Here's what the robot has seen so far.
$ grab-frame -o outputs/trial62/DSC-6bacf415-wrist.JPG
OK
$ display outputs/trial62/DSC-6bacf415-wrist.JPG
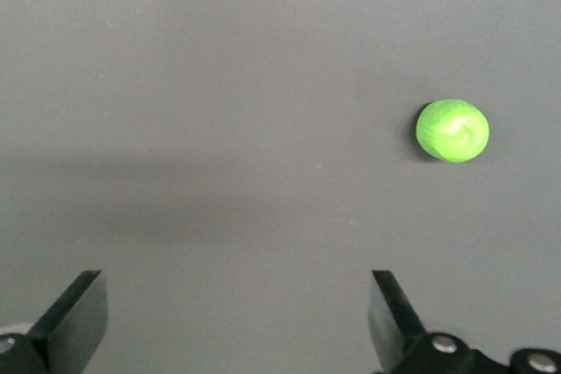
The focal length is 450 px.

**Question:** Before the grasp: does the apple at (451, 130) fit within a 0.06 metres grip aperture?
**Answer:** no

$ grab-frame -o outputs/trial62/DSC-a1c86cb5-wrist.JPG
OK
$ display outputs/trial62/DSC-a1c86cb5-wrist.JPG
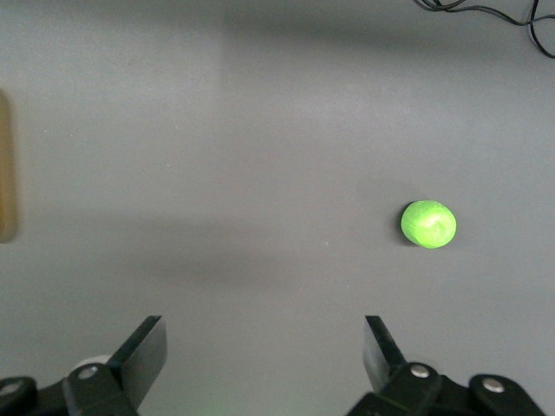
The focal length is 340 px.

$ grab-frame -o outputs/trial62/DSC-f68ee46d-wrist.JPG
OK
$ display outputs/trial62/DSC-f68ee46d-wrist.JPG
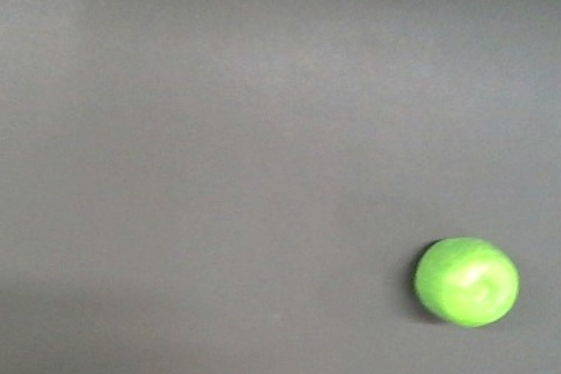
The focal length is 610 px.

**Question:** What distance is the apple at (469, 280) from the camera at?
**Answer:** 0.466 metres

